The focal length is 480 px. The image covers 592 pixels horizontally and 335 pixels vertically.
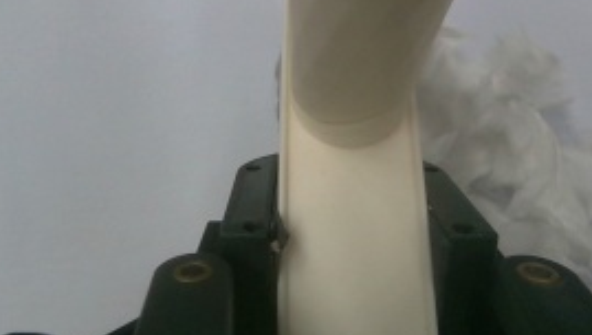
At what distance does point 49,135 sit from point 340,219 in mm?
158

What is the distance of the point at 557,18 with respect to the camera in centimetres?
19.7

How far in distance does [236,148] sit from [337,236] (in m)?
0.107

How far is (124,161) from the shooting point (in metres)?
0.189

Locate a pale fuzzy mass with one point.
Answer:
(505, 139)

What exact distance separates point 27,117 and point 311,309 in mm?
175

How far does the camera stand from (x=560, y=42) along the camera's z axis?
0.193 m

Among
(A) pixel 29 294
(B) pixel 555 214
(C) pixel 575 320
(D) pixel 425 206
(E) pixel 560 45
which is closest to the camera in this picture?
(C) pixel 575 320

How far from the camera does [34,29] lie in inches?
8.67

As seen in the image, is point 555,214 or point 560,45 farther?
point 560,45

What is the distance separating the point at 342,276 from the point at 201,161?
4.51 inches

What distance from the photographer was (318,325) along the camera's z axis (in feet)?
0.260

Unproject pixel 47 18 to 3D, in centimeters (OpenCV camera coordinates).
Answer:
(-11.7, -7.0, 22.2)

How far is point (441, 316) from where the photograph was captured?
8.1cm

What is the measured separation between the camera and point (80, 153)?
193mm

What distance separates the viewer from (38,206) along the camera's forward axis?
185mm

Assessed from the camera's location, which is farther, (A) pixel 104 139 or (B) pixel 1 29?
(B) pixel 1 29

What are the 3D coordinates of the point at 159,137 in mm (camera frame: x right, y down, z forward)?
(-55, -12, 192)
